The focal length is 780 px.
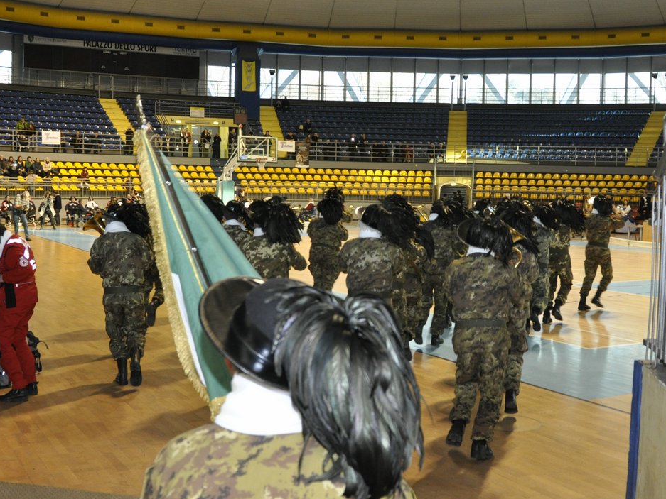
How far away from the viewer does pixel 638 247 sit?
2173 centimetres

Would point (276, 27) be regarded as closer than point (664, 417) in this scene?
No

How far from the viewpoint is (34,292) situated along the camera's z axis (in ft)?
20.4

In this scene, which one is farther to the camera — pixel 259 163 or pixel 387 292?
pixel 259 163

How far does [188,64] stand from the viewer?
1368 inches

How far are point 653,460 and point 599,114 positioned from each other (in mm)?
32266

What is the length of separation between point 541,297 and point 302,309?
8.32 m

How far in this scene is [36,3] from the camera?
101 ft

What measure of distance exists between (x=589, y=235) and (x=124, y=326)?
252 inches

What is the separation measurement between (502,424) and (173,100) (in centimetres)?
2978

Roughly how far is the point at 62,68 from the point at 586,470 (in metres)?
32.2

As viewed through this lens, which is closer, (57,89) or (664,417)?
(664,417)

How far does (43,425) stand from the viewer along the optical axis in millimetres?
5663

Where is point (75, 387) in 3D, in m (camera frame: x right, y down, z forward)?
(-2.20, 1.19, 6.73)

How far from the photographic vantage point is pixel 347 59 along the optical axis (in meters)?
37.0

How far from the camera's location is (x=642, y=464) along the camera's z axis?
322 cm

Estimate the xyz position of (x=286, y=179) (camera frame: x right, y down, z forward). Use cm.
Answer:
(-172, -262, 2929)

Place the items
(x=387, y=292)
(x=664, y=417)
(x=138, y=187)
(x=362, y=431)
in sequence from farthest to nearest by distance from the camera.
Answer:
(x=138, y=187) > (x=387, y=292) > (x=664, y=417) > (x=362, y=431)

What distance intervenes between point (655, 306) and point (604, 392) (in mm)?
3247

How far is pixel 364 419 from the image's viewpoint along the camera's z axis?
134 centimetres

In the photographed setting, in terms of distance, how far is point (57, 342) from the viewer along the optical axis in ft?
28.0

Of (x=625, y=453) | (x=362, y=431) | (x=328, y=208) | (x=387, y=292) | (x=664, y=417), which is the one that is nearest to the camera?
(x=362, y=431)

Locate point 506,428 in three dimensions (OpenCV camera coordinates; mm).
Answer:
(1252, 1293, 5584)
